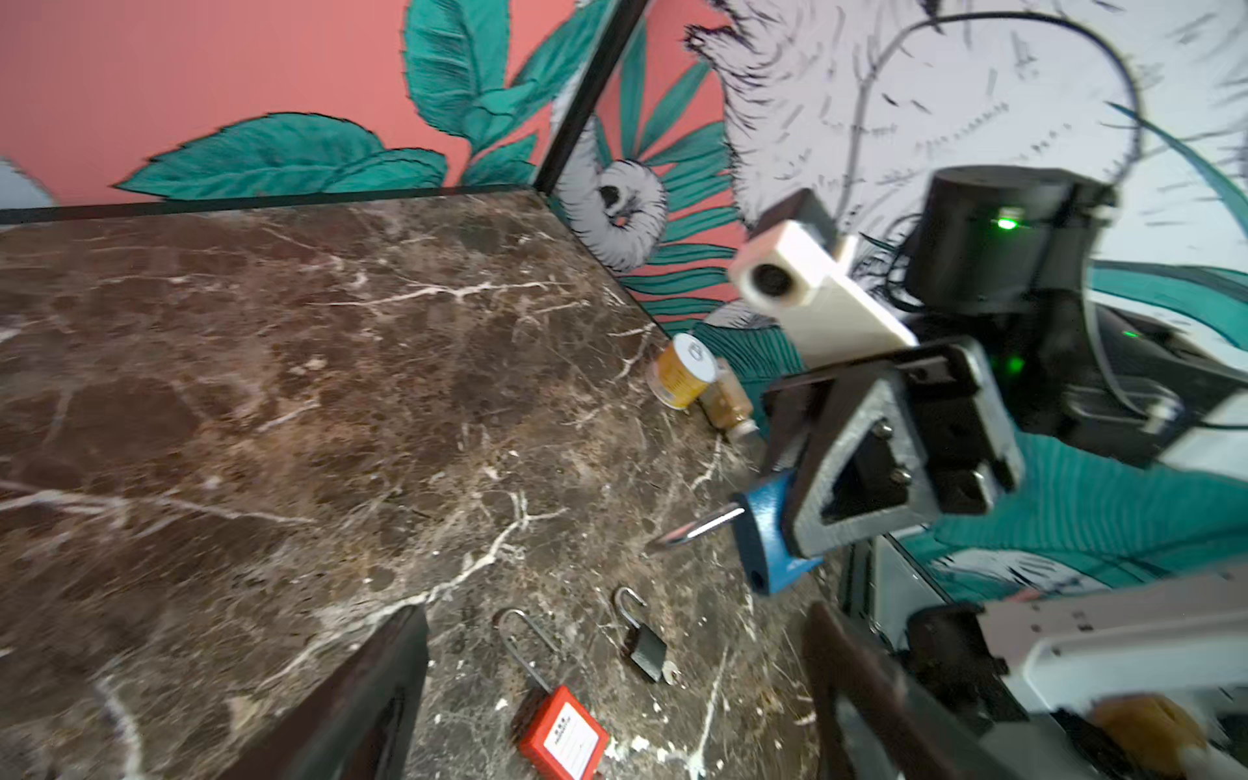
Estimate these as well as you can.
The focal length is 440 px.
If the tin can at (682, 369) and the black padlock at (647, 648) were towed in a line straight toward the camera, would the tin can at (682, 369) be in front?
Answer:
no
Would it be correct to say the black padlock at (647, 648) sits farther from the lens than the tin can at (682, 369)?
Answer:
no
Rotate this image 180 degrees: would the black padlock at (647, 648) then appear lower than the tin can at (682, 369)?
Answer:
no
